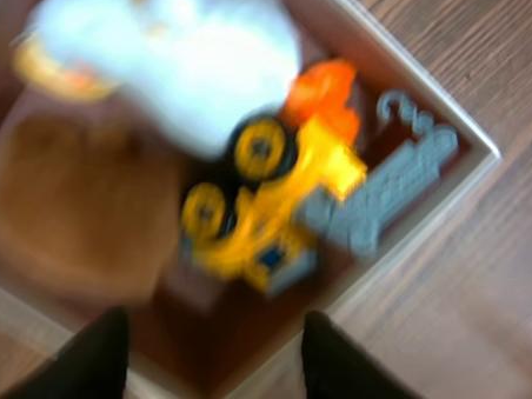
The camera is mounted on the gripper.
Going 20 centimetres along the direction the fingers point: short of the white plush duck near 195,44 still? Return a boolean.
false
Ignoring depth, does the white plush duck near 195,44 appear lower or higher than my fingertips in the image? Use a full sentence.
The white plush duck near 195,44 is higher in the image.
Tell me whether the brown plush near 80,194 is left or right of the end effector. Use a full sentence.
Aligning the TCP with the brown plush near 80,194 requires a shift to the left.
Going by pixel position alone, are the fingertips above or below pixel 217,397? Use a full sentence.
In the photo, the fingertips are above pixel 217,397.
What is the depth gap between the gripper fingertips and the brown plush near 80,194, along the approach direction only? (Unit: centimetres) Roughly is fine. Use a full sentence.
Only counting the approach direction, the brown plush near 80,194 is forward of the fingertip plane by 9 centimetres.
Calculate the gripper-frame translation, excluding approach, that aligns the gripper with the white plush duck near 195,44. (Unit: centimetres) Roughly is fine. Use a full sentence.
Aligning the claw with the white plush duck near 195,44 in the gripper's frame takes 1 centimetre to the left and 6 centimetres up.
